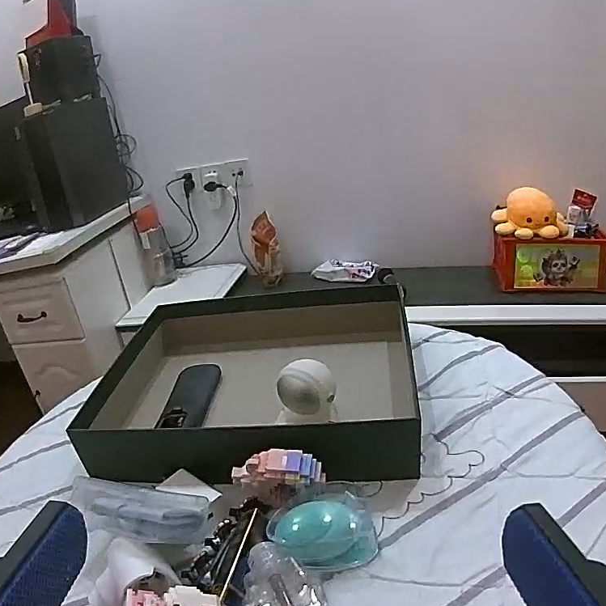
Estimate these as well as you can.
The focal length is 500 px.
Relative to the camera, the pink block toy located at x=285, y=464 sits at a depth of 12.9 in.
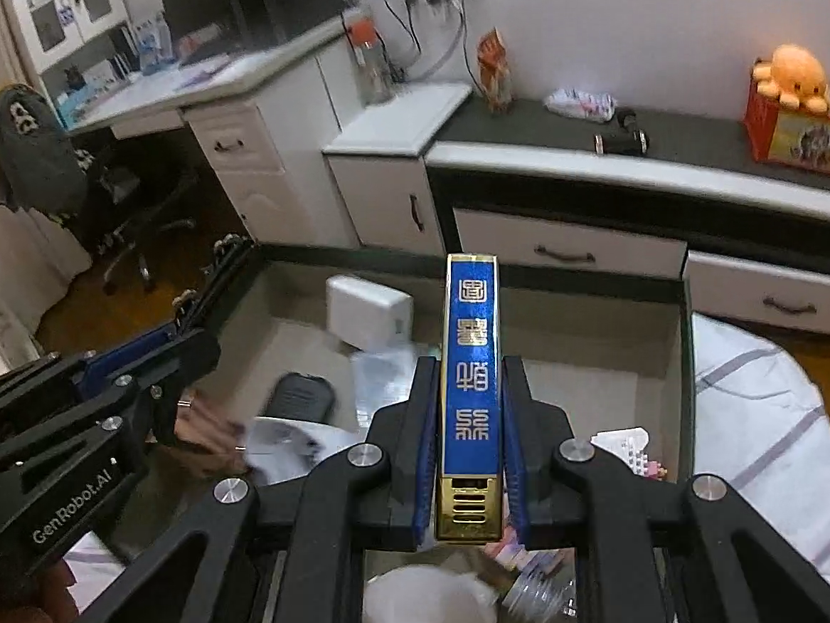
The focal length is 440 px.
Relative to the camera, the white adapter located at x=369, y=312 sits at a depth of 9.9 in.
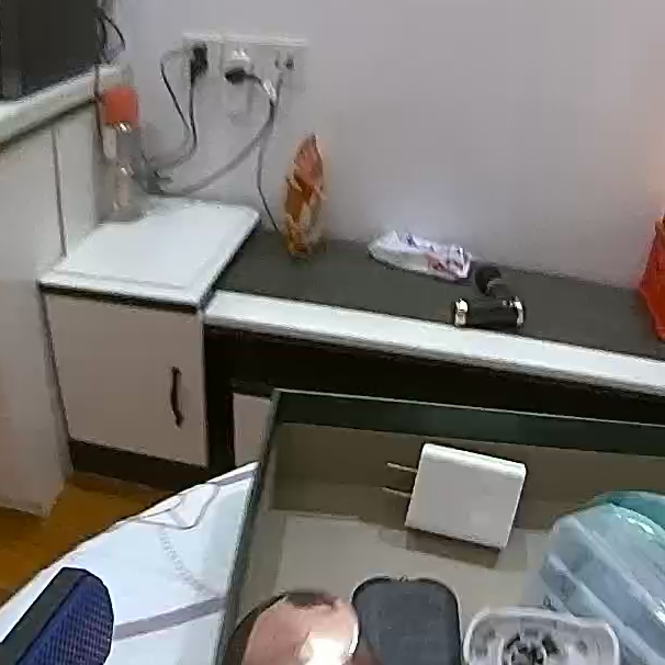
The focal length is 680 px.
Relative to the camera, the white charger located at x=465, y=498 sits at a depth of 12.2 in.
